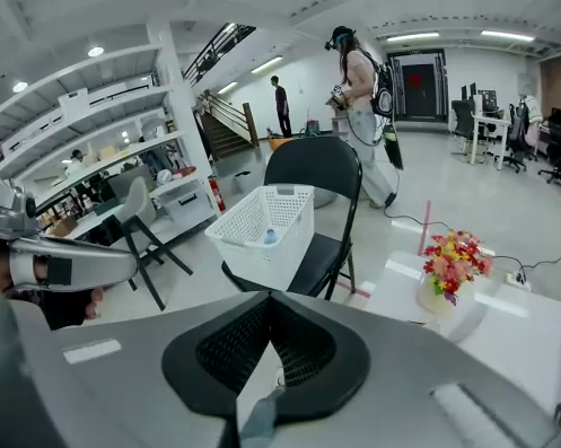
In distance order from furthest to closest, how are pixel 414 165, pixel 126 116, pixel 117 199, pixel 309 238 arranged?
pixel 414 165 > pixel 126 116 > pixel 117 199 > pixel 309 238

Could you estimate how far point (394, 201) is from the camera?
1506 mm

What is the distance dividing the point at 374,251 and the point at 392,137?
882 millimetres

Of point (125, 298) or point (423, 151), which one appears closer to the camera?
point (125, 298)

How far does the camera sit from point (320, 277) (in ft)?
1.810

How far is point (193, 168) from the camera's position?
61.12 inches

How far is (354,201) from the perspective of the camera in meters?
0.501

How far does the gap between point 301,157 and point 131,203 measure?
1.239 meters

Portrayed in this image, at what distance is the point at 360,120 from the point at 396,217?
2.804 feet

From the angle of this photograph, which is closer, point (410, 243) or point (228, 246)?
point (228, 246)

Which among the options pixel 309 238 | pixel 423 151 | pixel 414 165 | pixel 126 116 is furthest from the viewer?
pixel 423 151

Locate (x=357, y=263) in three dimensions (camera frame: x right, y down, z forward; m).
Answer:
(0.495, 0.259, 1.054)

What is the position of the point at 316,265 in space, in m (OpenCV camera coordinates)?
(0.126, 0.147, 0.589)

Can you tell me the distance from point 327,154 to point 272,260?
402 mm

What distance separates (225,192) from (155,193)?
1.273 metres

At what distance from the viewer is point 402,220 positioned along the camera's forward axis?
1.268 metres

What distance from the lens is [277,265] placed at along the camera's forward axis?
1.438 feet

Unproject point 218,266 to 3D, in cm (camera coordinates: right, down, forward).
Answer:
(-47.5, 33.7, 125.8)

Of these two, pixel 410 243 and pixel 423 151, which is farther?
pixel 423 151

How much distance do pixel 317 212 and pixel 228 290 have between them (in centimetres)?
105.6

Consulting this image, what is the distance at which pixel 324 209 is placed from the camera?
1.662m

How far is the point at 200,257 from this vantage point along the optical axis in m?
1.373

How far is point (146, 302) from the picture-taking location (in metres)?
1.035
